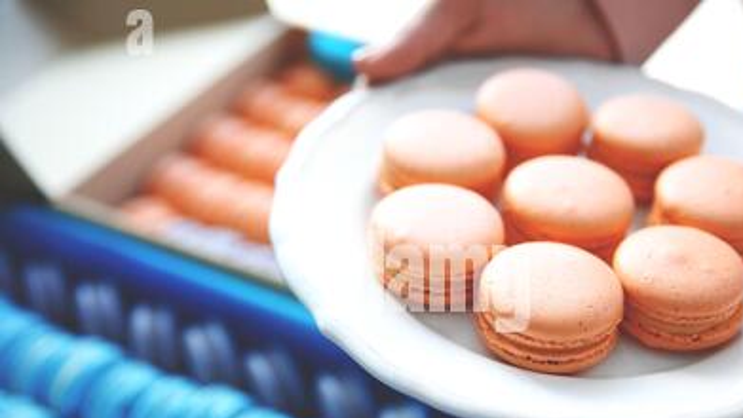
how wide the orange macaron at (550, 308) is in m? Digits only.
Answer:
0.047
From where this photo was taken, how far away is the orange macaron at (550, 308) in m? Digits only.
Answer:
0.498
